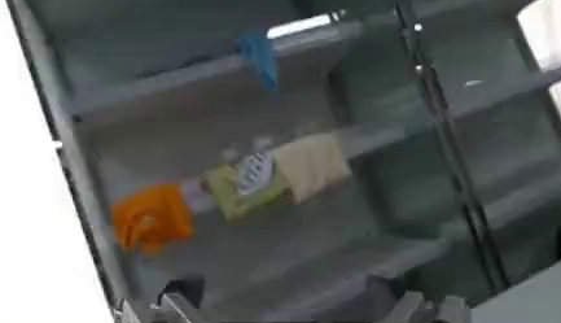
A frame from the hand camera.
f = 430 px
Input: Work out how far the spot at pixel x=410, y=118 is from the camera's viewpoint.
Output: About 129 cm.
Input: depth from camera for the spot at pixel x=318, y=160
Output: About 119 cm.
Input: How far is the spot at pixel x=125, y=123 from me, looking through this camera?
Output: About 133 cm.
Input: The spot at pixel x=433, y=235 to the spot at pixel x=318, y=160, how far?
Output: About 48 cm.
